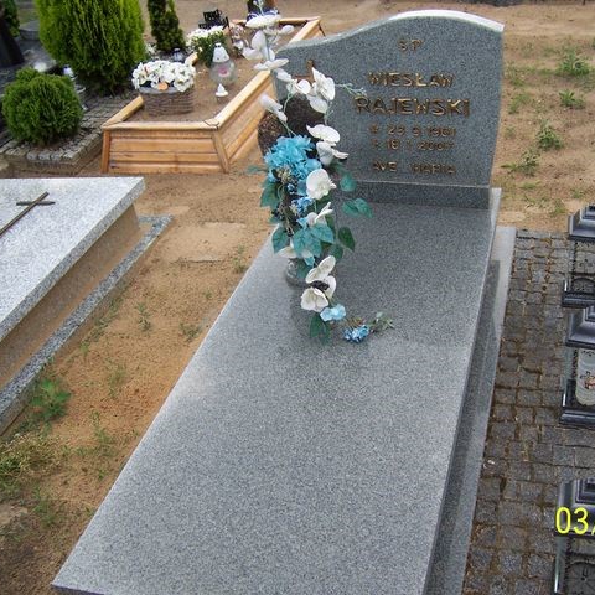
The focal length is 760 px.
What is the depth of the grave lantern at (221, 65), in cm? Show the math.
Edge pixels: (223, 45), (217, 84)
Actual size ≈ 22.0 cm
Apparent size = √((223 − 217)² + (84 − 45)²) = 39 px
Depth = focal length × actual size ÷ apparent size = 760 × 22.0 ÷ 39 = 428.7 cm
